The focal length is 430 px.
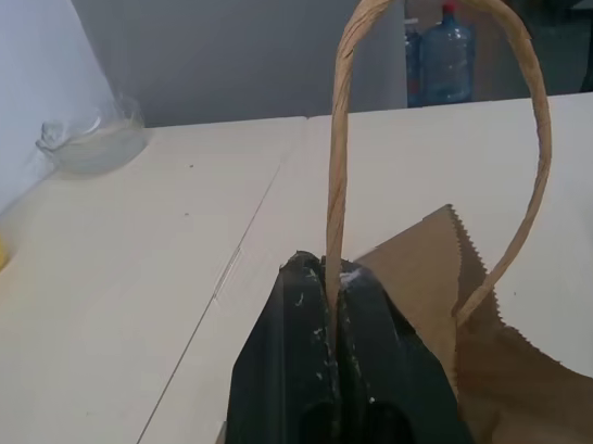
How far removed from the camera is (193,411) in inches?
11.46

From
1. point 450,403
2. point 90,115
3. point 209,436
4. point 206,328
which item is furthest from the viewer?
point 90,115

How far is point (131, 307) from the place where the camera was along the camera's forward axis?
0.39 metres

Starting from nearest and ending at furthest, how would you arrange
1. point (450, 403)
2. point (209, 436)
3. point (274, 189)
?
point (450, 403) → point (209, 436) → point (274, 189)

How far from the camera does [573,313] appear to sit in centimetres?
29.1

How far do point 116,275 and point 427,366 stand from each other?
41.9cm

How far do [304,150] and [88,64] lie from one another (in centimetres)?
43.3

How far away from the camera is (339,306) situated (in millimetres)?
72

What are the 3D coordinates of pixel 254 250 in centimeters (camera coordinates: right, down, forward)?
(-4.1, 2.8, 41.5)

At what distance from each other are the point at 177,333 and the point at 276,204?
17.9 cm

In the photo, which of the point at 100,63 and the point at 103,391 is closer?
the point at 103,391

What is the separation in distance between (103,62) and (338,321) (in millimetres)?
799

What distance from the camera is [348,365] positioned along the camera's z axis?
6.3cm

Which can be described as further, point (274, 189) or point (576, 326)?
point (274, 189)

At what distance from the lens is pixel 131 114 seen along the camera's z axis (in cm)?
65.9

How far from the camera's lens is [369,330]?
67 mm

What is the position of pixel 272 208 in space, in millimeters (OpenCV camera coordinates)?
(-27, -14, 463)

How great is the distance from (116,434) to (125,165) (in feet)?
1.44

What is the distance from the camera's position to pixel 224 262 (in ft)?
1.35

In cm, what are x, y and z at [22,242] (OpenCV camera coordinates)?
(-34.3, 2.6, 52.0)

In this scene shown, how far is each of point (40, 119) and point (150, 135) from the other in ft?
0.53

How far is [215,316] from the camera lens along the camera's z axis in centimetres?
35.7

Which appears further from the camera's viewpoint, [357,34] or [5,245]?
[5,245]
